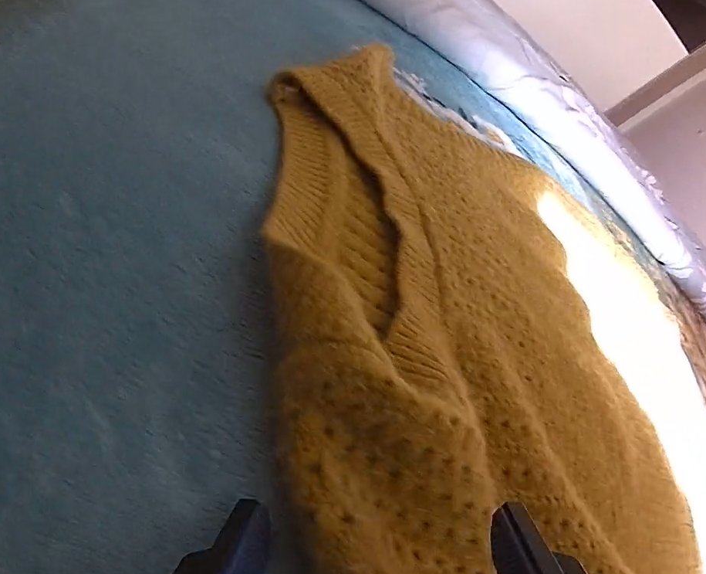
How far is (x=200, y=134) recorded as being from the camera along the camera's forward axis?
0.625 feet

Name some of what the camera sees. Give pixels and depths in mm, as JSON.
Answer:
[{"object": "mustard-yellow knitted sweater", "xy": [445, 334], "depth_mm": 182}]

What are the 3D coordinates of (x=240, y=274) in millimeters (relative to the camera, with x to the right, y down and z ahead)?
(-39, -5, 161)

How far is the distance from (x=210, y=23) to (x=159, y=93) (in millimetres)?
101

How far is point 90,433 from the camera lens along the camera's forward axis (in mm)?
100

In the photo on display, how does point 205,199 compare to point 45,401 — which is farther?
point 205,199

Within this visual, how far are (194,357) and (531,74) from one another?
57.5 cm

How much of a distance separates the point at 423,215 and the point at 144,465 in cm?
17.0

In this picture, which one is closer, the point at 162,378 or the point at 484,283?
the point at 162,378

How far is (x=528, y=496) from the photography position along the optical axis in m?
0.15

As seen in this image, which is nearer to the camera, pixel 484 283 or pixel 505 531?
pixel 505 531

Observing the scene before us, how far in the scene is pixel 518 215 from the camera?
0.31m

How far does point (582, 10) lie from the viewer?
145.4cm

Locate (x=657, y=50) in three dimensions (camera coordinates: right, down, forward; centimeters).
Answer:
(121.6, -106.5, 150.5)

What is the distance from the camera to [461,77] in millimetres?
518

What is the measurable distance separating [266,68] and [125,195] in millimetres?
149

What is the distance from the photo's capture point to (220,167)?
0.611 feet

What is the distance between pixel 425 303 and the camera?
18.7cm
